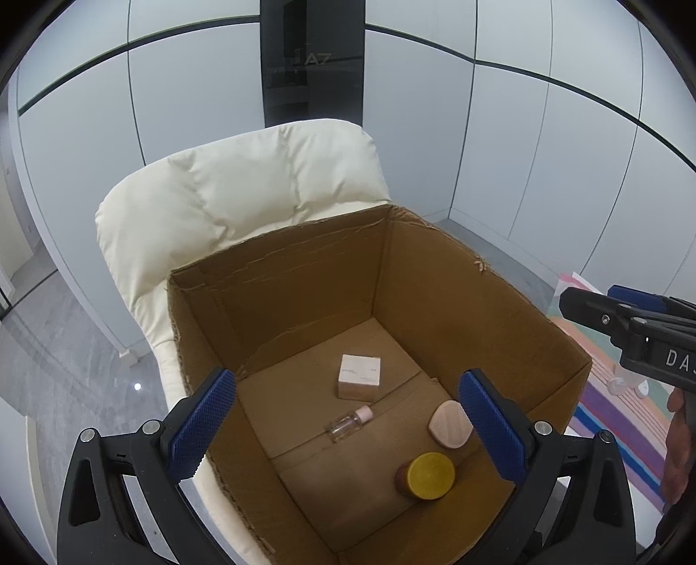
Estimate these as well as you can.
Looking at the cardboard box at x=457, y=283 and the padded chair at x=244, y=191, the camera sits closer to the cardboard box.
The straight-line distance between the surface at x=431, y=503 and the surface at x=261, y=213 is 478 mm.
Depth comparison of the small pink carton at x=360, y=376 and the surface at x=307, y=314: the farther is the surface at x=307, y=314.
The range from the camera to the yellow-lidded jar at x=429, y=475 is 230 mm.
